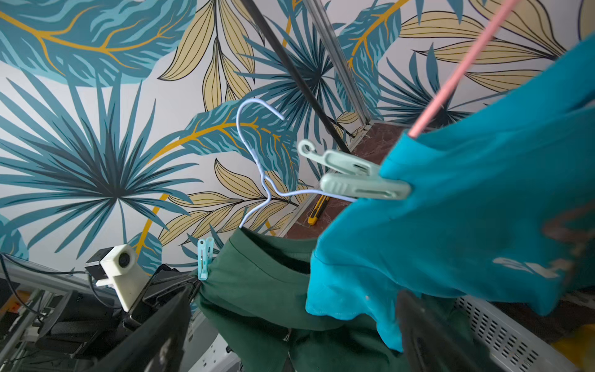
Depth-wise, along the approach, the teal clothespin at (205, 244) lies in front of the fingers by 6.7in.
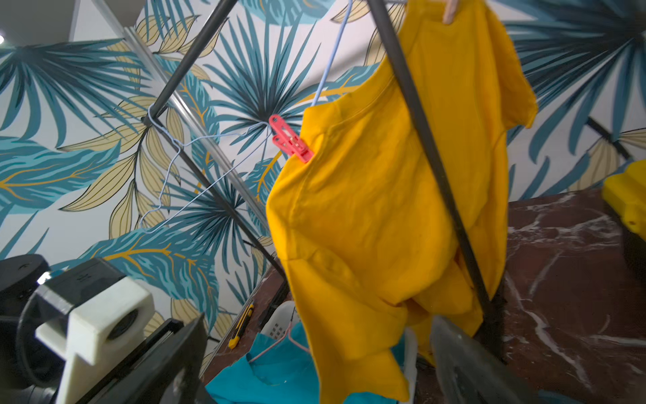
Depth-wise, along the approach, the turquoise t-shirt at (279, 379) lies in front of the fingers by 6.7in.
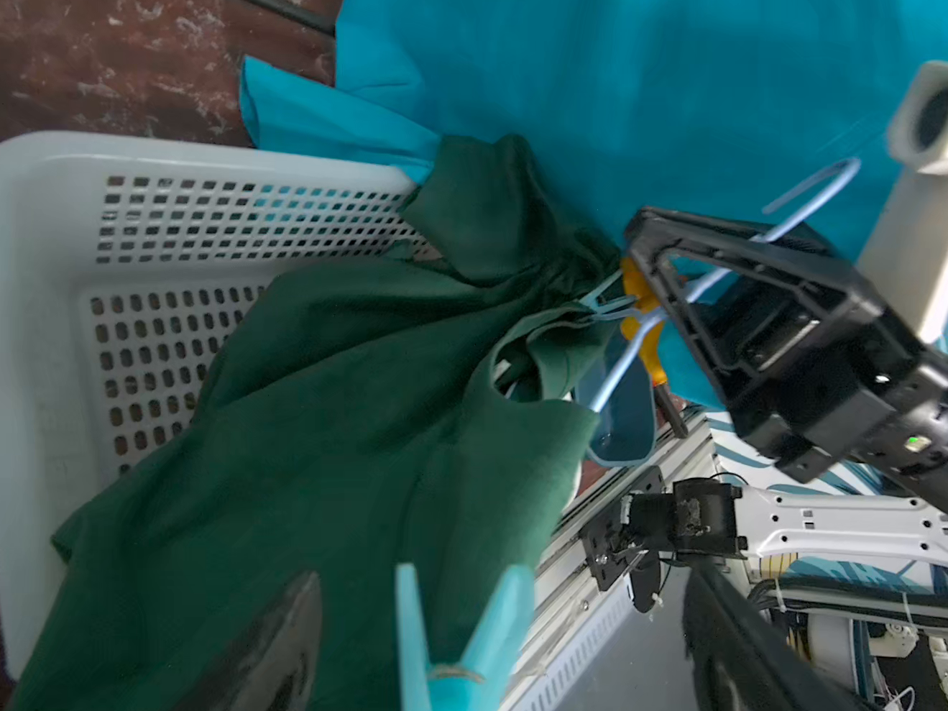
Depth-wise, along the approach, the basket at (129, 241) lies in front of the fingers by 8.1in.
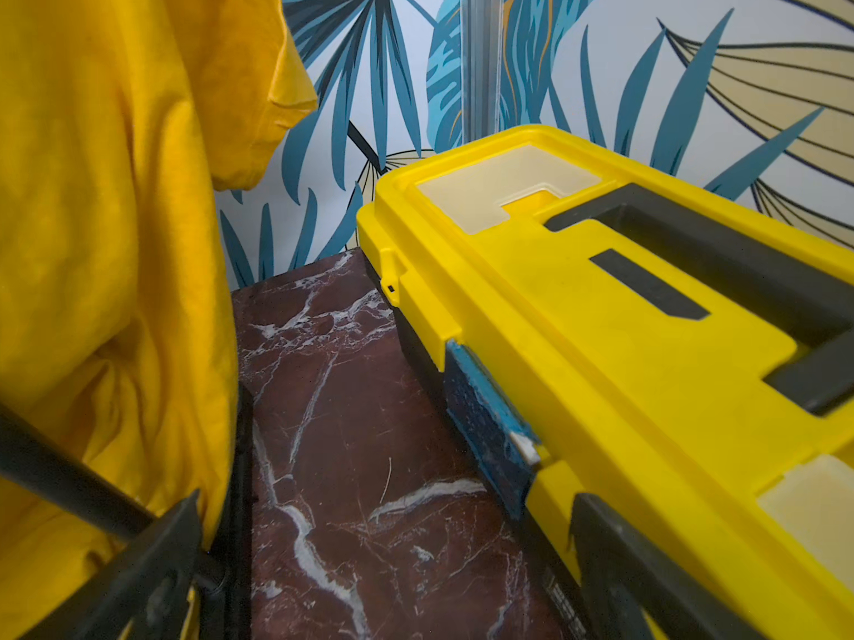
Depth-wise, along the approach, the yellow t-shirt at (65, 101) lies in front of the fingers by 4.4in.
